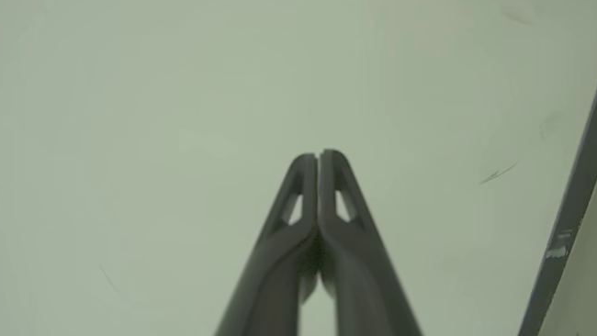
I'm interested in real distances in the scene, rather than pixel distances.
How much is the distance from the spot at <563, 313> to the spot at <189, 308>? 67.3 centimeters.
Looking at this photo, what's the depth of the spot at <424, 308>? 85.6 centimeters.
For the spot at <189, 308> and the spot at <198, 110>, how much farther from the camera is the first? 22.4 centimeters.
How far is the spot at <204, 19> from where the picture was taken? 48.9 centimeters.
Could you figure out which of the spot at <563, 313> and the spot at <132, 278> is farther away? The spot at <563, 313>.
